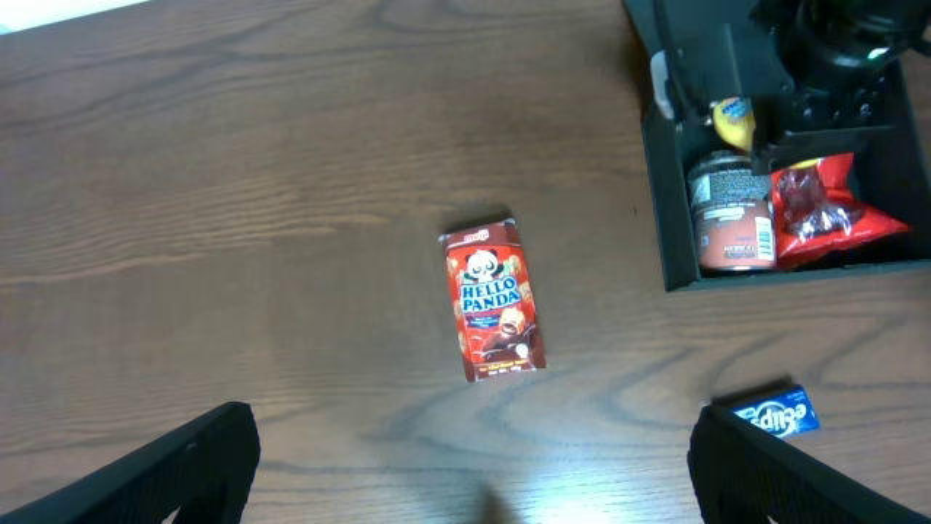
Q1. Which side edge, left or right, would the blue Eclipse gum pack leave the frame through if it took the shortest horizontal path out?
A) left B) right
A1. B) right

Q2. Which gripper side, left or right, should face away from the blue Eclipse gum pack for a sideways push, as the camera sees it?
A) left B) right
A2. A) left

